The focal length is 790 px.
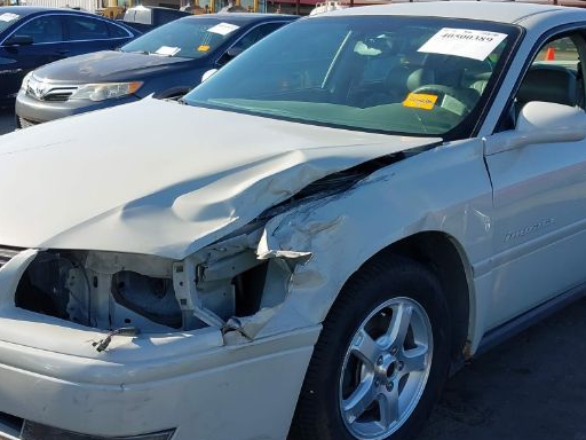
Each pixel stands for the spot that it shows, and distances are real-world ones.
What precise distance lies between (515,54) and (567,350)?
152 cm

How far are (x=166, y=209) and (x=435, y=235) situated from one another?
1.04 meters

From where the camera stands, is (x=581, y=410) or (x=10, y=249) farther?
(x=581, y=410)

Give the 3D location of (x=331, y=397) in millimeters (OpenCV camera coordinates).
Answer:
(123, 564, 2554)

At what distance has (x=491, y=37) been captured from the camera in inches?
138

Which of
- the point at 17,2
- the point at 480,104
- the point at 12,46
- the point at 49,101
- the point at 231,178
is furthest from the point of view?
the point at 17,2

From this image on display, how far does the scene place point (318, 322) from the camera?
95.6 inches

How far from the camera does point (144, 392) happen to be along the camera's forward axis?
2146 mm

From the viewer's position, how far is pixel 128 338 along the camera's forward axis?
2.21 meters

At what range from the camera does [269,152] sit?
2.79 m

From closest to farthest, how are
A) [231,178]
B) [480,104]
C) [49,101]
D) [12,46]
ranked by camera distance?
[231,178]
[480,104]
[49,101]
[12,46]

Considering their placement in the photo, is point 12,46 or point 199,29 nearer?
point 199,29

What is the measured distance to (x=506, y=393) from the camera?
3.49 m

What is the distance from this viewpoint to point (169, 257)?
224 centimetres

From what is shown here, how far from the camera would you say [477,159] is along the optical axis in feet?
9.99

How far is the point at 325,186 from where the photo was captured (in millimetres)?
2683

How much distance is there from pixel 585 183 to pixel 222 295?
195cm

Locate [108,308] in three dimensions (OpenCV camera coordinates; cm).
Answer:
(-55, 27, 240)

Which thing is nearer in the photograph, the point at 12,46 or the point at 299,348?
the point at 299,348

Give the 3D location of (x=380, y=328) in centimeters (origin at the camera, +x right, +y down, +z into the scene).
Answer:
(31, 39, 286)

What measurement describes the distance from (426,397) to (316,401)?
2.05 feet

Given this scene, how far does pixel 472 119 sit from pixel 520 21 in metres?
0.73

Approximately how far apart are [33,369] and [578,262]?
2.56 m
